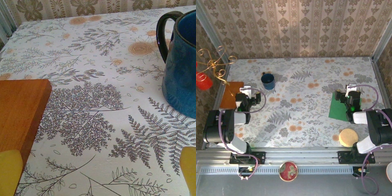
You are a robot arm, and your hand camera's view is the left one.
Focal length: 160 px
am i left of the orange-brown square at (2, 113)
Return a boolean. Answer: False
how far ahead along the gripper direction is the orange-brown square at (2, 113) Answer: Approx. 0.096 metres.
